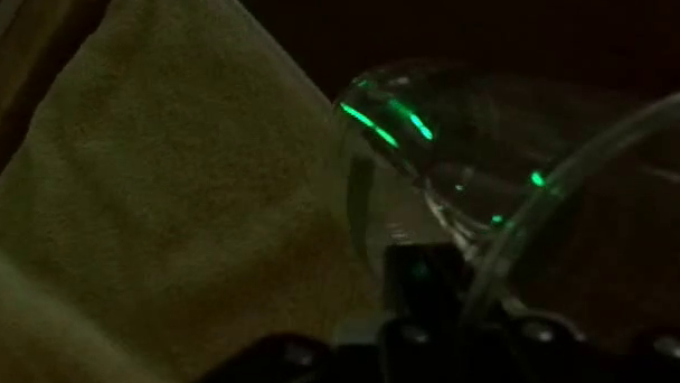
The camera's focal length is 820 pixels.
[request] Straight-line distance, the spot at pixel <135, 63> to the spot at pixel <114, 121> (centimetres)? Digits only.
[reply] 3.8
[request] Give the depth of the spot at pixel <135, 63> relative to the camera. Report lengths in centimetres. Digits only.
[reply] 48.7
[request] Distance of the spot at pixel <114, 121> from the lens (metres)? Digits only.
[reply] 0.490
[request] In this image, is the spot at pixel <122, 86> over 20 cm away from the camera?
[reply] Yes
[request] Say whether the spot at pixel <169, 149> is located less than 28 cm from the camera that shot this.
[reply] No
